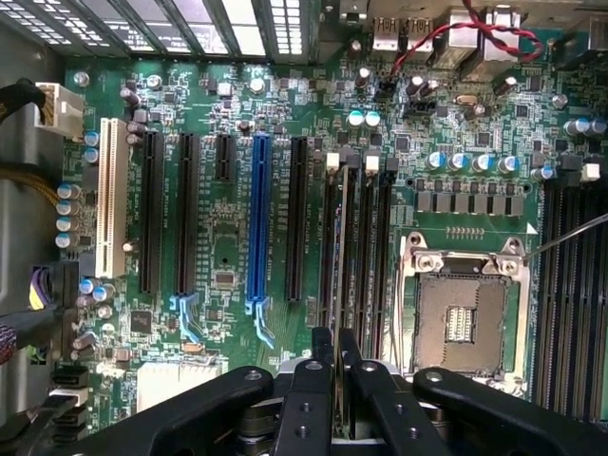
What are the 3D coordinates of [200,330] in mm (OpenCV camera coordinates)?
(-59, 56, 215)

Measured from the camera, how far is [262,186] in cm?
20.5

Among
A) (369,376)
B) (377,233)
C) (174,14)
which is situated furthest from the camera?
(377,233)

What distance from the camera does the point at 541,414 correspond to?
84 mm

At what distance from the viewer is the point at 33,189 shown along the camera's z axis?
7.88 inches

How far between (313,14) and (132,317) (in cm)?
18.5

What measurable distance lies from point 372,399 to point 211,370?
0.471 feet

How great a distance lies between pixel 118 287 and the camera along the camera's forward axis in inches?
8.44

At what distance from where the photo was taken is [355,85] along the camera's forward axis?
21.1cm

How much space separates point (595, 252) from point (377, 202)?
0.420ft

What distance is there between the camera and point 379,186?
208mm

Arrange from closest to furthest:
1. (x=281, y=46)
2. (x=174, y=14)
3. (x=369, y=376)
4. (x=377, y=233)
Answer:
(x=369, y=376) → (x=174, y=14) → (x=281, y=46) → (x=377, y=233)

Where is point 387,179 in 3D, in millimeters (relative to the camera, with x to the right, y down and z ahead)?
(44, -28, 198)

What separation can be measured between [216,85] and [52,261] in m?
0.137

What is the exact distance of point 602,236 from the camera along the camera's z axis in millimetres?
207

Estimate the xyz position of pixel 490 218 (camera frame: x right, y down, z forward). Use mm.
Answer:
(106, -8, 211)

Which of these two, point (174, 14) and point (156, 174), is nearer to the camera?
point (174, 14)

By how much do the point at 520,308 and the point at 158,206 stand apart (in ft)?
0.699

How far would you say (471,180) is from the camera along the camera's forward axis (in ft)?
0.693

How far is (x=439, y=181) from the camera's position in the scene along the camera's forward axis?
0.210 m

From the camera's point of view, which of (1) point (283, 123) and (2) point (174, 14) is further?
(1) point (283, 123)

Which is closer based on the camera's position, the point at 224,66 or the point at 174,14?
the point at 174,14

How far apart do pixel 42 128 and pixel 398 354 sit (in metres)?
0.235
